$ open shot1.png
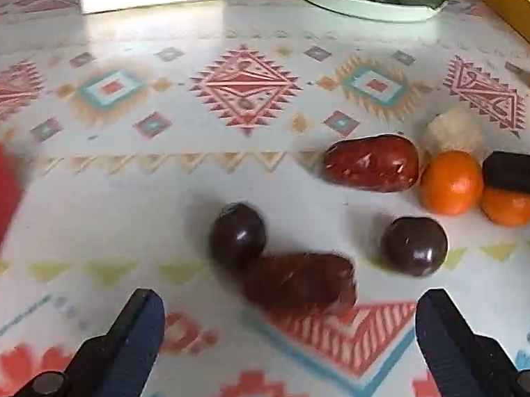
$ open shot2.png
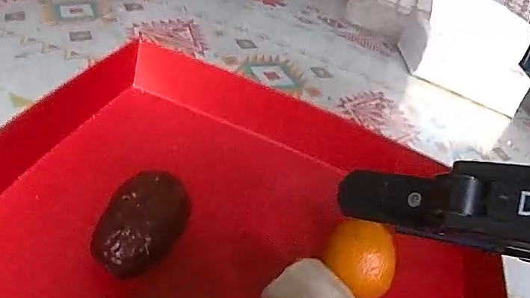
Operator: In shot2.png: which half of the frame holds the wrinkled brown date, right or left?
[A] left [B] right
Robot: [A]
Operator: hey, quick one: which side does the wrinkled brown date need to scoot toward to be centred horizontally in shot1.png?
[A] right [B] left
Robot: [B]
